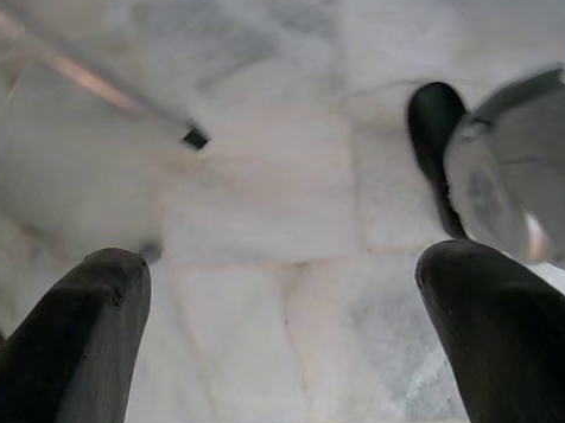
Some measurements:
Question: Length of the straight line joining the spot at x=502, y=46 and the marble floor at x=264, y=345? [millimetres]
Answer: 477 millimetres

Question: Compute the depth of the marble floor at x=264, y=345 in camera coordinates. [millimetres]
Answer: 671 millimetres

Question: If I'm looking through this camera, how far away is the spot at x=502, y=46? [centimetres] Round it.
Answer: 57 centimetres

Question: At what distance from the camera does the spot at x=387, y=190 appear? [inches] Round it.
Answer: 24 inches

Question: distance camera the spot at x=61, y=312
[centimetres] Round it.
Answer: 7 centimetres

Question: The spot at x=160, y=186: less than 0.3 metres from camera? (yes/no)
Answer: no

